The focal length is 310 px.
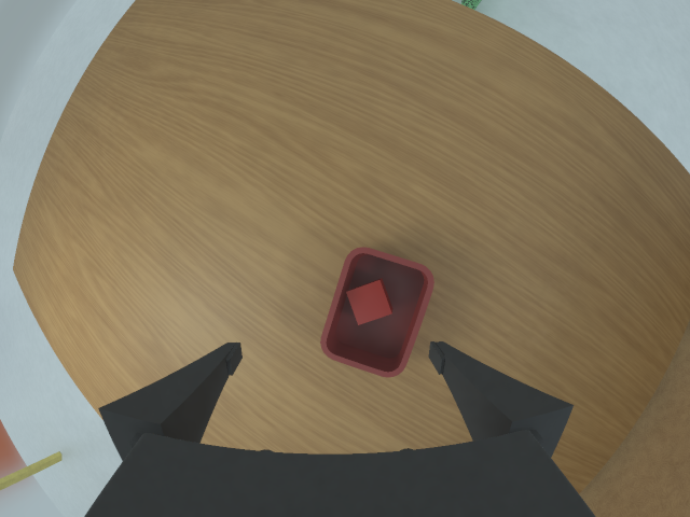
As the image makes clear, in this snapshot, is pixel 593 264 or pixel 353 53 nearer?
pixel 593 264

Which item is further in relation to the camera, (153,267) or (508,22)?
(508,22)

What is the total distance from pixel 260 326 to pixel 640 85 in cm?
186.1

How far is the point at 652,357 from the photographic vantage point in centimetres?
28.8

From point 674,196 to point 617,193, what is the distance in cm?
14.5

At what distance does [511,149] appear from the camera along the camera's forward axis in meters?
0.339

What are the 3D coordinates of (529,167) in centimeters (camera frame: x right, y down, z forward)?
(23.6, -11.6, 33.5)

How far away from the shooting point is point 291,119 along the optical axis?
0.391m

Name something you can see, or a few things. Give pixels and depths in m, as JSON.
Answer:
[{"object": "bin", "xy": [384, 333], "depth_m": 0.362}, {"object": "cube", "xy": [370, 302], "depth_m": 0.327}]

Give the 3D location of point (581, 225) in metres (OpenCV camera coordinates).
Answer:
(0.309, -0.043, 0.321)

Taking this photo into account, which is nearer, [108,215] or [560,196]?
[560,196]

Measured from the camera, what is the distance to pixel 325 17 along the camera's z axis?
387 millimetres

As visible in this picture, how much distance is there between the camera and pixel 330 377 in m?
0.375

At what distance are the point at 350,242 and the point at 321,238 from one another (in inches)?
1.45

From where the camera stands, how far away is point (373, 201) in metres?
0.370

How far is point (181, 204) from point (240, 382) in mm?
278

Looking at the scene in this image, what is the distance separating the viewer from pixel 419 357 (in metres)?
0.356

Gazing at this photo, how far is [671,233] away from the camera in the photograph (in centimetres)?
28.6
